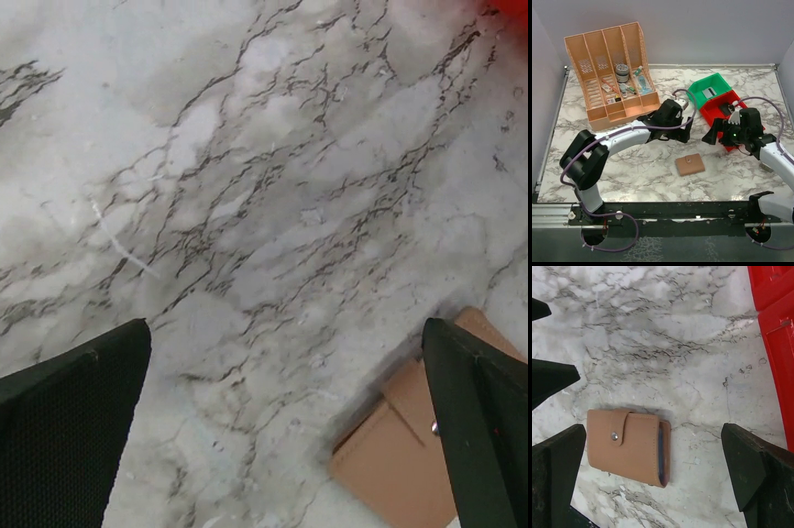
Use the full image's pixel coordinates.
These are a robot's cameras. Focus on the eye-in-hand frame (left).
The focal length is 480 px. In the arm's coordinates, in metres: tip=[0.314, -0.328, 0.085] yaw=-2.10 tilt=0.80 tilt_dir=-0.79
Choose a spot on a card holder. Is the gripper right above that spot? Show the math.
Card holder: at (399, 450)
Spot straight below the gripper: (252, 294)
Gap right in the picture ≈ 0.065 m
Gap up in the picture ≈ -0.074 m
Picture right, in the arm's axes = (cos(yaw), sin(yaw)) = (cos(-2.10), sin(-2.10)) = (-0.505, -0.863)
Picture up, in the arm's axes = (-sin(yaw), cos(yaw)) = (0.863, -0.505)
Move = gap right * picture right + gap up * picture up = 0.065 * (-0.505, -0.863) + (-0.074) * (0.863, -0.505) = (-0.097, -0.019) m
New position = tip + move = (0.314, -0.328) + (-0.097, -0.019) = (0.217, -0.347) m
Length of the move = sqrt((-0.097)^2 + (-0.019)^2) = 0.099 m
Lined up (within 0.02 m)? 0.099 >= 0.02, so no
